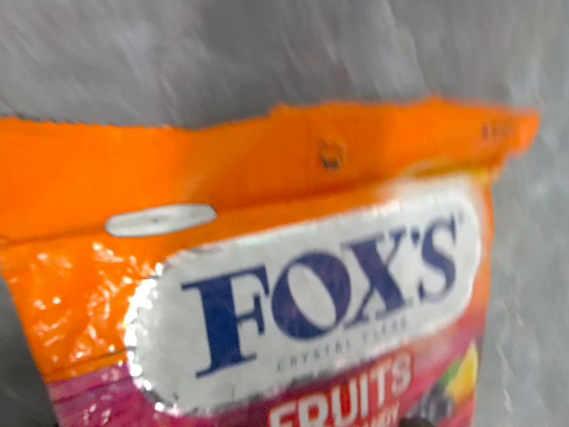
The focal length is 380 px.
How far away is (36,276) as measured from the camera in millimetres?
62

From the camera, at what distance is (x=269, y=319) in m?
0.081

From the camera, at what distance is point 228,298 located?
76mm

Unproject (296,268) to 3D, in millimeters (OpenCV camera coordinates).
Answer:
(2, 11, 83)

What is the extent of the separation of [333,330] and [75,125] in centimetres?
7.0

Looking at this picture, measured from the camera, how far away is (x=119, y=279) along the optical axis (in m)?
0.068

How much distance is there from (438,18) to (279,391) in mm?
103

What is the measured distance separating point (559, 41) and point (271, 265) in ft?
0.424

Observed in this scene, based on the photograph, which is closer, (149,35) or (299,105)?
(149,35)

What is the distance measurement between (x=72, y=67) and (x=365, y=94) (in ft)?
0.242

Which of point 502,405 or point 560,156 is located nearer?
point 560,156

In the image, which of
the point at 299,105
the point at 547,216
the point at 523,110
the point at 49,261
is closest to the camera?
the point at 49,261

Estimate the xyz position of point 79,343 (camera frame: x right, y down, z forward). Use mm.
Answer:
(-38, 23, 65)

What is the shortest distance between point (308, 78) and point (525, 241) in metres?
0.115

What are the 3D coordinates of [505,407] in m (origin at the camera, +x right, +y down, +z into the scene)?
(0.099, 0.083, 0.184)

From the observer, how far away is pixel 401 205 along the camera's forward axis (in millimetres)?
97

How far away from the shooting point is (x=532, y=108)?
5.67 inches

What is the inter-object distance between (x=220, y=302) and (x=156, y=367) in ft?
0.057

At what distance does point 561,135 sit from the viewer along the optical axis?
15.6cm

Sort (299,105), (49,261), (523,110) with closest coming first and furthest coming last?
(49,261) < (299,105) < (523,110)

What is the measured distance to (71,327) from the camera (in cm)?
6.5

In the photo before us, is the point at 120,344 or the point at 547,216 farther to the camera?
the point at 547,216

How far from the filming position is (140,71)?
79 millimetres
